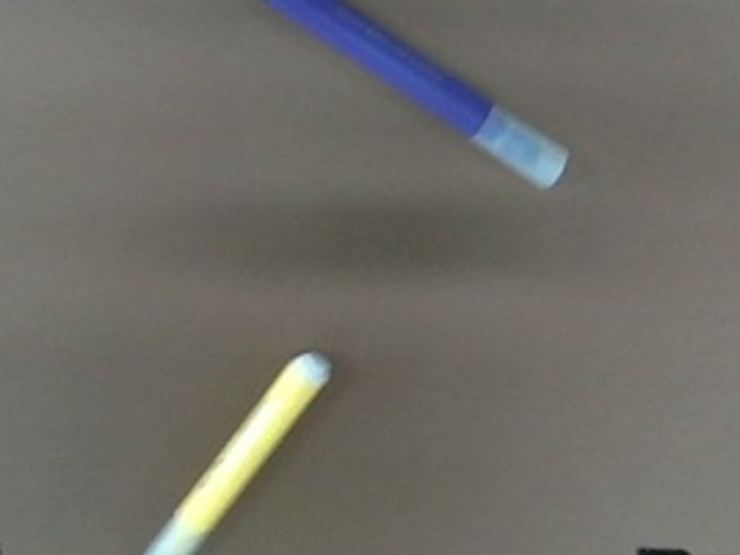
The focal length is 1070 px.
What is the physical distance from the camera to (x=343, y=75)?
0.392 meters

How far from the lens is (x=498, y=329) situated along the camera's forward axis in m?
0.436

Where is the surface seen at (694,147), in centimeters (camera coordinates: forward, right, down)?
(39.8, 12.2, -4.9)

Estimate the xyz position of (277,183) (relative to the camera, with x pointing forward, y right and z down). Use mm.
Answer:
(412, -35, -37)

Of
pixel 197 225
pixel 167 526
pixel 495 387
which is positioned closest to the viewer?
pixel 197 225

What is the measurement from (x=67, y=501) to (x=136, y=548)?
0.038 metres

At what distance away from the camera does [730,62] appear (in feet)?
1.256

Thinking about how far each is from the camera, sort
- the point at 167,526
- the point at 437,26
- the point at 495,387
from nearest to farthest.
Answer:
the point at 437,26 < the point at 495,387 < the point at 167,526

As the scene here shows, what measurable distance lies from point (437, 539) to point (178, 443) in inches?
4.78

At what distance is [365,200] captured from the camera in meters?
0.414

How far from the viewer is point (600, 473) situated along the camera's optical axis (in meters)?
0.465

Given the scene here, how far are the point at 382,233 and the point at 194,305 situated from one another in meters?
0.083

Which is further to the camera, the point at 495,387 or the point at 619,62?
the point at 495,387

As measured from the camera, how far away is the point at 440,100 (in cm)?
39.0

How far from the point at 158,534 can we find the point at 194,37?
8.94 inches

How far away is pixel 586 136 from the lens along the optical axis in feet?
1.306

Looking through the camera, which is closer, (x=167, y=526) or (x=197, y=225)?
(x=197, y=225)

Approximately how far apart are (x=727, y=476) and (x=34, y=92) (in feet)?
1.065

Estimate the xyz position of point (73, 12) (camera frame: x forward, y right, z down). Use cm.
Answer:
(38.5, -10.8, -9.7)

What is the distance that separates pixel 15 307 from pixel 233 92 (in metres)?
0.131

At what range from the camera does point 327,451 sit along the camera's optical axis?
466 mm

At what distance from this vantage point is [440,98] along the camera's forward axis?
1.277ft

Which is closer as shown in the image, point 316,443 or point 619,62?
point 619,62
